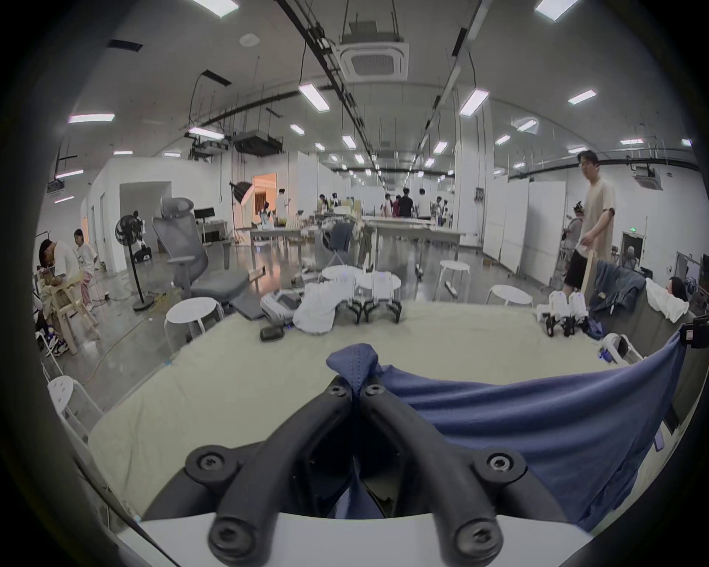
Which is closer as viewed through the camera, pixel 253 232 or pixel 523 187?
pixel 253 232

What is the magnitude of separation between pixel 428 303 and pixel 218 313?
3.800ft

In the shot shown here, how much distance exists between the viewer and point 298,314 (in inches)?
30.44

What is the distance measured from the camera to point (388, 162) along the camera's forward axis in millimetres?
6901

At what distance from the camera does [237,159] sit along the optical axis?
582.4 cm

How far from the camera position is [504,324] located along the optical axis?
774mm

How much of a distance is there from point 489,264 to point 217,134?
7989 mm

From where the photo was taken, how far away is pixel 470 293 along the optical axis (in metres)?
2.540

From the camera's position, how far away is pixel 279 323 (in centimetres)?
76.4

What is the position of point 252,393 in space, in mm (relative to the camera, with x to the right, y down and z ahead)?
(-263, 282, 451)

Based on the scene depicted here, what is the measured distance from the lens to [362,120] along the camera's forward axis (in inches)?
230.98

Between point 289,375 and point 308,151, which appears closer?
point 289,375

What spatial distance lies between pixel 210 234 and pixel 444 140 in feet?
27.189

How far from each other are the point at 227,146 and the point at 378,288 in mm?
7826

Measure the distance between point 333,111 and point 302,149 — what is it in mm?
1889

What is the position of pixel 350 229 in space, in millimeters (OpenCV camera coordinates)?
(-50, -576, 2150)

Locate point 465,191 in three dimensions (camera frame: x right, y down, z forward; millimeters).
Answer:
(3126, -2620, 5031)

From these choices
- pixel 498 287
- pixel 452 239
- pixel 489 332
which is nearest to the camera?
pixel 489 332

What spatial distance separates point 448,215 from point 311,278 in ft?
17.559

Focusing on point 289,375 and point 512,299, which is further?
point 512,299

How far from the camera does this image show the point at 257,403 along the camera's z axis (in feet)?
1.383

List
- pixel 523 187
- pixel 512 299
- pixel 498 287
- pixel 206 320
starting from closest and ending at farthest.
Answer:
pixel 206 320, pixel 512 299, pixel 498 287, pixel 523 187

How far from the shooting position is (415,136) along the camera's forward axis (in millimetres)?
6078
